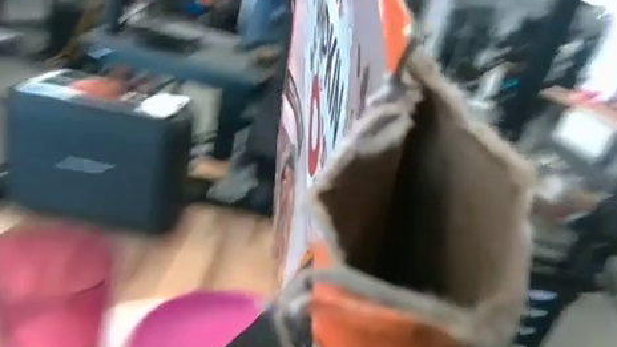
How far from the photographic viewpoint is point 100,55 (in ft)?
3.488

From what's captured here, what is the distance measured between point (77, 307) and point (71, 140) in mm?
334

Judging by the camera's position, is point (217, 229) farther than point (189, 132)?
Yes

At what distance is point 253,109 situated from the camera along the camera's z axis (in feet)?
3.416

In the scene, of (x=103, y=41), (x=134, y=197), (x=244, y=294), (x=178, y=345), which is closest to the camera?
(x=178, y=345)

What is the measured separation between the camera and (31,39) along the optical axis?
13.676 feet

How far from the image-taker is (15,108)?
0.529 metres

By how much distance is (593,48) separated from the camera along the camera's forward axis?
324.3 centimetres

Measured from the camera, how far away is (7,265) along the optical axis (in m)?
0.300

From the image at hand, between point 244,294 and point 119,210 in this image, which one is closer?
point 244,294

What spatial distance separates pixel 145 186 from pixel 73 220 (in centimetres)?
11.7

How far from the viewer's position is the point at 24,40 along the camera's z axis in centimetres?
410.0

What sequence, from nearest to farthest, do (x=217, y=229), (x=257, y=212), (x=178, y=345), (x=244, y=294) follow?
(x=178, y=345) < (x=244, y=294) < (x=217, y=229) < (x=257, y=212)

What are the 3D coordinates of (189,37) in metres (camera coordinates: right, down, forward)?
(-0.340, -0.386, 1.237)

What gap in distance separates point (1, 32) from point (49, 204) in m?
4.610

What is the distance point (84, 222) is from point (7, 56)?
4444 mm

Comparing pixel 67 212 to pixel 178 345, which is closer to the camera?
pixel 178 345

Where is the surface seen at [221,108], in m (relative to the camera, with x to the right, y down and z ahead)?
(-0.218, -0.162, 1.081)

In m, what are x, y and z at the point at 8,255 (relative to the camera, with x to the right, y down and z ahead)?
(-0.216, 0.059, 0.301)

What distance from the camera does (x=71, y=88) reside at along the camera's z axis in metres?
0.563

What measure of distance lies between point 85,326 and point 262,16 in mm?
902

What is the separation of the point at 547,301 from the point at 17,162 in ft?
3.035

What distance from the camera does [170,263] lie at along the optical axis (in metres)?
0.573
